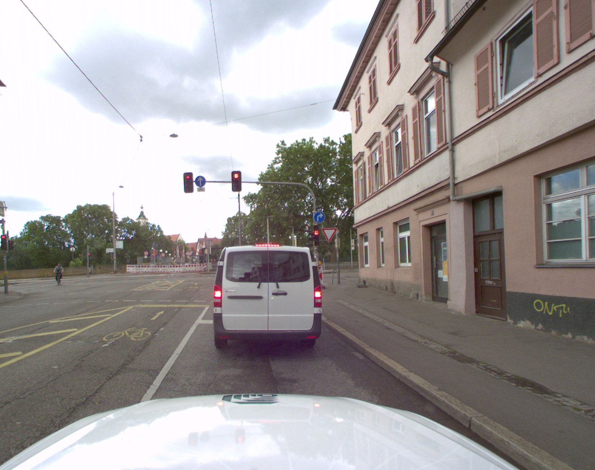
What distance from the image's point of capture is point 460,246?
9990 millimetres

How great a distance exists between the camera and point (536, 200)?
7.81 meters

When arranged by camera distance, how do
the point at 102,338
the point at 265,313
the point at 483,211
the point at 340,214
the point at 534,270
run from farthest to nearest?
the point at 340,214, the point at 483,211, the point at 534,270, the point at 102,338, the point at 265,313

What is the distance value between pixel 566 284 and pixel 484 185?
3026 mm

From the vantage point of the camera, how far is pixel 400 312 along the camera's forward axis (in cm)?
1010

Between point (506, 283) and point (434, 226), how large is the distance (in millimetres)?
4133

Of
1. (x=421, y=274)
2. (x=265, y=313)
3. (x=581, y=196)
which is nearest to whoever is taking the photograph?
(x=265, y=313)

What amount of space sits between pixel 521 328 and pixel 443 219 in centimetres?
407

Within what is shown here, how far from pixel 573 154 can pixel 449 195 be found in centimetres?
346

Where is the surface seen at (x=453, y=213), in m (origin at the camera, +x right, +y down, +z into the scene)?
(4.22, -0.54, 10.38)

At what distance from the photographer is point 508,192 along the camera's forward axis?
332 inches

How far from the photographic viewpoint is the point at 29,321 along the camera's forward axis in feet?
26.4

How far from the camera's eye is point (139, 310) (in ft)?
33.6

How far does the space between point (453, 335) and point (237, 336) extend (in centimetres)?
452

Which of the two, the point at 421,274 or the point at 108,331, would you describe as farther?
the point at 421,274

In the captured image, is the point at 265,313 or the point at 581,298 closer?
the point at 265,313

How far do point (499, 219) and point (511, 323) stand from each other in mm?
2435

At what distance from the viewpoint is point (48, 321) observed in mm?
8021

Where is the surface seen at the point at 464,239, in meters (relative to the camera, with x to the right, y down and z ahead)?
(4.32, 0.18, 9.88)

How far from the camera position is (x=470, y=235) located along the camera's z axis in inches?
390

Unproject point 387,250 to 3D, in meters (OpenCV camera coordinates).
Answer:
(3.74, 0.73, 15.52)

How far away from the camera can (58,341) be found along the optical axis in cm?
598

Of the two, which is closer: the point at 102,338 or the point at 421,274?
the point at 102,338
